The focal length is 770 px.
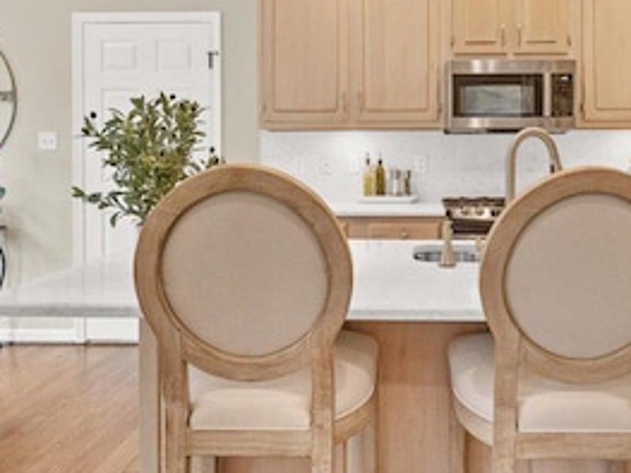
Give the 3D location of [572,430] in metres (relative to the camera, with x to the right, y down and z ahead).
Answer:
(0.51, 0.38, 1.48)

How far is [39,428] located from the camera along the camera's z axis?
3656mm

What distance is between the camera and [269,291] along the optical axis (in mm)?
1522

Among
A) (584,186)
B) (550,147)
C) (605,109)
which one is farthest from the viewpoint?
(605,109)

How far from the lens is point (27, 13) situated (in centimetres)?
518

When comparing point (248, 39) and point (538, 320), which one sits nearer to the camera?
point (538, 320)

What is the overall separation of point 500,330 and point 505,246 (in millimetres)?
166

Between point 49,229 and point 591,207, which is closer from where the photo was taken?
point 591,207

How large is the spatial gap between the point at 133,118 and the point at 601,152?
11.7 feet

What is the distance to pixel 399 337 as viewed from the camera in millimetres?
2041

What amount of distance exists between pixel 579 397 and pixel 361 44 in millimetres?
3471

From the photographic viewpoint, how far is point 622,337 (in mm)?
1425

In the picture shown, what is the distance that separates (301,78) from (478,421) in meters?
3.38

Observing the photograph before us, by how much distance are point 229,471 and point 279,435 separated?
59 cm

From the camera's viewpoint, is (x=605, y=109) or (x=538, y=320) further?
(x=605, y=109)

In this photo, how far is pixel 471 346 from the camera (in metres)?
1.87

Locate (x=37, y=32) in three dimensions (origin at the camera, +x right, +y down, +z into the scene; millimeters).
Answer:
(-1766, -1323, 5182)

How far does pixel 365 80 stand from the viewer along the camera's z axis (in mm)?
4630

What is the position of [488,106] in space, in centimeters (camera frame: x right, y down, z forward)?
(103, -77, 444)

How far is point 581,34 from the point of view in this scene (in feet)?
14.5

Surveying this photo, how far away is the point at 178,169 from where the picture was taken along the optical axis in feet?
6.52

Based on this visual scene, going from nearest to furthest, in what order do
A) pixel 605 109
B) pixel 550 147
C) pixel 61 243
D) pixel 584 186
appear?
pixel 584 186
pixel 550 147
pixel 605 109
pixel 61 243

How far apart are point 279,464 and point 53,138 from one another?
12.1 ft
